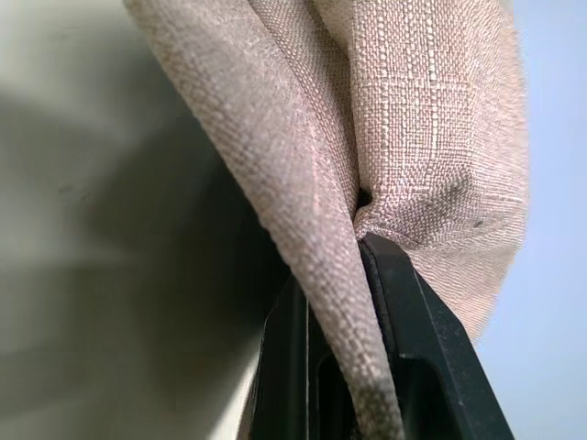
(1) Judging from the image, how far is point (265, 14) from the fabric located at (394, 118)?
Solution: ~3.9cm
(2) the depth at point (375, 55)?
Solution: Roughly 8.2cm from the viewpoint.
(3) How far away does the fabric located at (394, 118) sit from the point where this was shot?
Solution: Approximately 8.2cm.
(4) distance from camera to point (460, 163)?
Solution: Close to 8.8cm.
(5) How far is point (281, 138) from where the picture was taken?
Solution: About 6.2cm.
